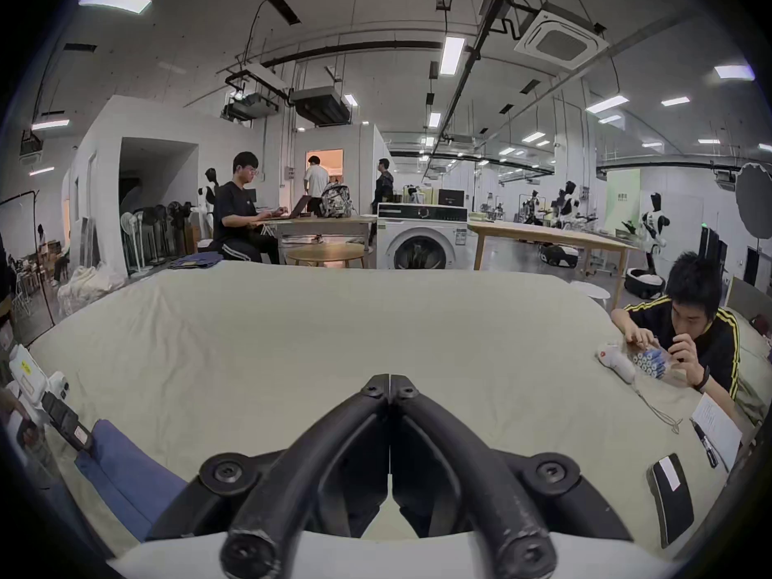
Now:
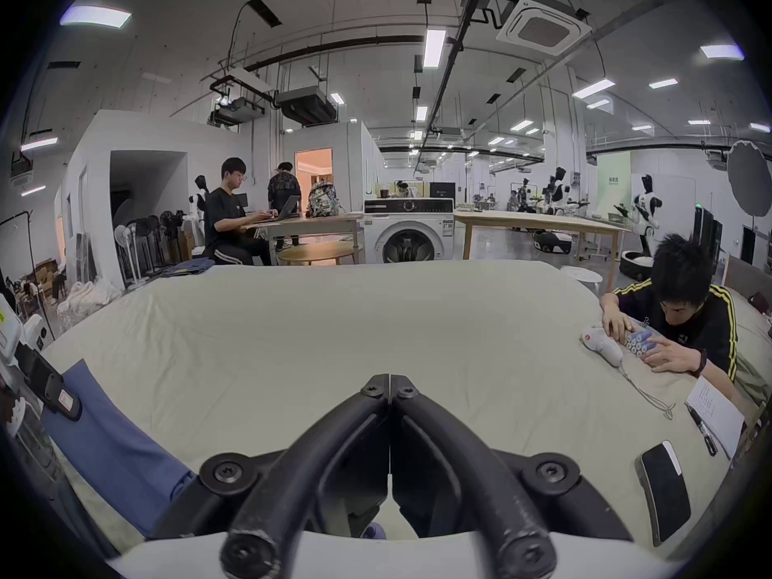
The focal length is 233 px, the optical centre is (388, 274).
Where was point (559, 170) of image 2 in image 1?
[569, 183]
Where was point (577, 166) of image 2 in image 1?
[586, 181]
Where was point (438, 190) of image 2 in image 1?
[447, 197]
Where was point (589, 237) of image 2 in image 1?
[595, 253]
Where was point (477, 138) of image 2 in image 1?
[488, 147]
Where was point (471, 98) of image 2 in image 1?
[483, 107]
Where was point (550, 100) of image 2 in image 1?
[563, 113]
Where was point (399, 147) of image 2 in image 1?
[410, 152]
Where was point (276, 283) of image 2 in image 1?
[285, 283]
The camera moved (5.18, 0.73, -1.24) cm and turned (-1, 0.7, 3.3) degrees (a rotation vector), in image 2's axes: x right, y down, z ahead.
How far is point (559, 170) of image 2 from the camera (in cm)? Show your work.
In image 1: (569, 183)
Lens distortion: too large to triangulate
Estimated depth: about 318.2 cm
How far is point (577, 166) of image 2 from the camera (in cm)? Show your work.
In image 1: (586, 181)
Lens distortion: too large to triangulate
Estimated depth: about 452.7 cm
